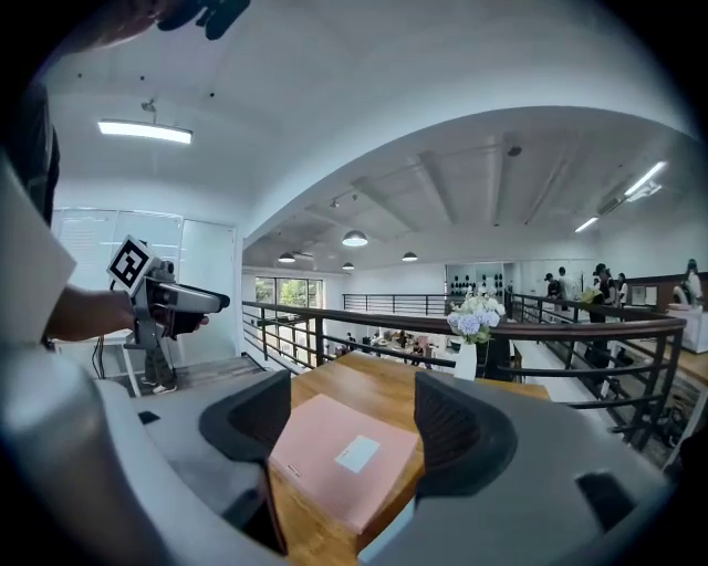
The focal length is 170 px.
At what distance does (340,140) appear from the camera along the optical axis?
116.6 centimetres

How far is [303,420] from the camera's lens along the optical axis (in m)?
0.357

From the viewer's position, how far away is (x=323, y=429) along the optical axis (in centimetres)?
33.1

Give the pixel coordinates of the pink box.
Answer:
[343, 458]

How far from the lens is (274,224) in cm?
219.3

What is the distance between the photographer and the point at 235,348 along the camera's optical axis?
2.531 m

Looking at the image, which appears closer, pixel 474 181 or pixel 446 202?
pixel 474 181

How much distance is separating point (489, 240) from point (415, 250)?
283.1 centimetres

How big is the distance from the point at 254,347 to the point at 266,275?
4.060 metres

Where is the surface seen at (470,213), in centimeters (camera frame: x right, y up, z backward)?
(378.2, 249.7, -446.6)

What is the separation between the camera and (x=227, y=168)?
217.4cm

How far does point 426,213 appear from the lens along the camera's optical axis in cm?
476.8

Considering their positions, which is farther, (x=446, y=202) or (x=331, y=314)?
(x=446, y=202)

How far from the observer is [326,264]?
6723 mm

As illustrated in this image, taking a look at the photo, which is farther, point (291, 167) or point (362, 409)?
point (291, 167)

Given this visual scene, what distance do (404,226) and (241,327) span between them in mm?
5677

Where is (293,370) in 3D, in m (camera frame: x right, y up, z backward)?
(-0.698, -0.934, -1.786)

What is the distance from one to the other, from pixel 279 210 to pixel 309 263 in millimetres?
4624
